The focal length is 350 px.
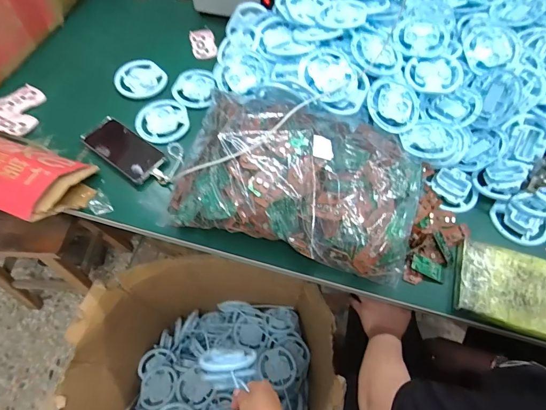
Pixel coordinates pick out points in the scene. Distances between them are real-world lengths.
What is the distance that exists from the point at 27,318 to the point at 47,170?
924mm

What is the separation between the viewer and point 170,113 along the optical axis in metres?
0.72

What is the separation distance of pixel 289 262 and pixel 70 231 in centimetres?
66.3

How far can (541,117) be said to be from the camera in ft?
2.11

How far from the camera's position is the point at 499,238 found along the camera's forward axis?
61.0 cm

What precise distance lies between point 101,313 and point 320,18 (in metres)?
0.74

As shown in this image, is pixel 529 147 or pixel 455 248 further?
pixel 529 147

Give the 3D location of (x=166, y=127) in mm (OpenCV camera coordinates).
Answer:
(-212, -155, 698)

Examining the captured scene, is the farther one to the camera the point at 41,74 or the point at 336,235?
the point at 41,74

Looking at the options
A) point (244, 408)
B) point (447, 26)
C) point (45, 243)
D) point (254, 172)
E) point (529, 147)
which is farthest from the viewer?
point (45, 243)

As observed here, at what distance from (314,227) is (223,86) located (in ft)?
1.19

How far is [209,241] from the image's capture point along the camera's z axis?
59.8cm

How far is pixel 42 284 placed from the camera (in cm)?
124.5

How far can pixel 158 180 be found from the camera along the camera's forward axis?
2.074 feet

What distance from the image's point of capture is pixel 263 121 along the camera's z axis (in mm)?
581

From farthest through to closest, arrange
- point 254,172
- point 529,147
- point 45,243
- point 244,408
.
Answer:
point 45,243 → point 529,147 → point 254,172 → point 244,408

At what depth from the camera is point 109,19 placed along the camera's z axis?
0.86 metres

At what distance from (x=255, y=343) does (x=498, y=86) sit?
85.8cm

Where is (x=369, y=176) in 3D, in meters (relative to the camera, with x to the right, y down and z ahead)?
(0.160, -0.047, 0.565)

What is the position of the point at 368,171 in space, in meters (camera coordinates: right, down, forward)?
(0.158, -0.056, 0.566)

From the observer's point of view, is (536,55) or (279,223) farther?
(536,55)

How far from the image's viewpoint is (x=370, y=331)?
637mm

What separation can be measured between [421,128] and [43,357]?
53.01 inches
